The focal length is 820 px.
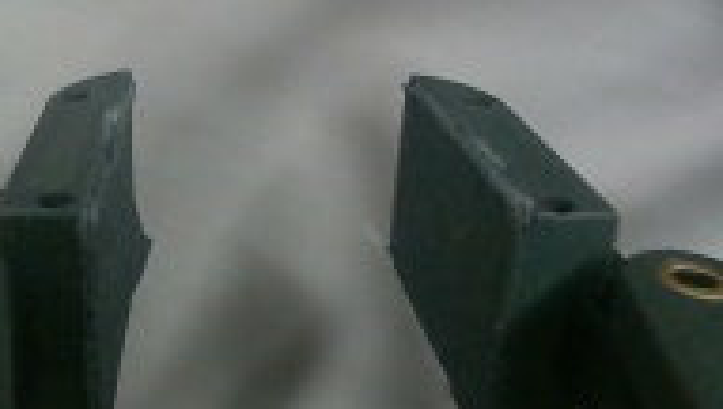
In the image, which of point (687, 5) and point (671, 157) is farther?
point (687, 5)

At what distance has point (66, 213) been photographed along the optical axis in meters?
0.069

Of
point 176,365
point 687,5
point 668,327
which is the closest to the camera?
point 668,327

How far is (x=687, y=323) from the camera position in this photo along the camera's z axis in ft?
0.232

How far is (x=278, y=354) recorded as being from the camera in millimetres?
131

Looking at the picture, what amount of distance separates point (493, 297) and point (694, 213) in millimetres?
84

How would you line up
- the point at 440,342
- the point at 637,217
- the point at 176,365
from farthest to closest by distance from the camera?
the point at 637,217 > the point at 176,365 > the point at 440,342

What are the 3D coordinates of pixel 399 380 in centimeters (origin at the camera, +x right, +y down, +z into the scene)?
(0.5, 2.4, 12.1)

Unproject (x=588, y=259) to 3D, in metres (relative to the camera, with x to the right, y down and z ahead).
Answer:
(0.019, 0.005, 0.078)

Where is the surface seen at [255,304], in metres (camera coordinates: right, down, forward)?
(-0.017, 0.016, 0.133)

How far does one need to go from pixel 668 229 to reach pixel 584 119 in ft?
0.075

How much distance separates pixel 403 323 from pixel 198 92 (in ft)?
0.173

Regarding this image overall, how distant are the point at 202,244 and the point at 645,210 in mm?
73

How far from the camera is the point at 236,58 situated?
148 millimetres

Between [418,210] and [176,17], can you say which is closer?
[418,210]

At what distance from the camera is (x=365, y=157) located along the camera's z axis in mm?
145

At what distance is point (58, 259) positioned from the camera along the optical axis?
70 mm

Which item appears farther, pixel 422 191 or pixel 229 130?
pixel 229 130

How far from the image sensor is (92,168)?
0.076m

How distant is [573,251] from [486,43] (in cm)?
9.6

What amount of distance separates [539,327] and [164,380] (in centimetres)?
6.6

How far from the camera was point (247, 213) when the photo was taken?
0.134m

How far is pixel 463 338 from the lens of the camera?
87 millimetres
